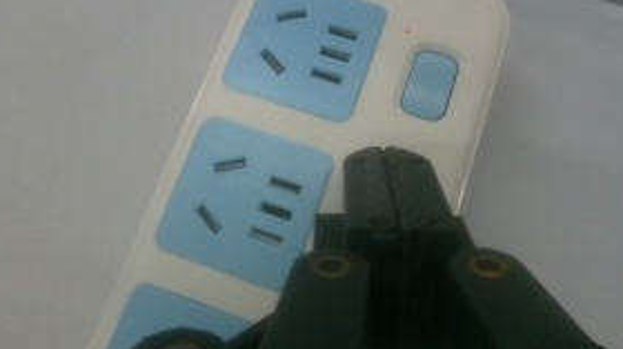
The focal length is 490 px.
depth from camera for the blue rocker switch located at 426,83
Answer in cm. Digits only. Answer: 11.9
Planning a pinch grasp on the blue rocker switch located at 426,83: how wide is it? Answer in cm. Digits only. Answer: 1.0
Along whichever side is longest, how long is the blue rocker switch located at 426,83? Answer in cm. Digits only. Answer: 1.7
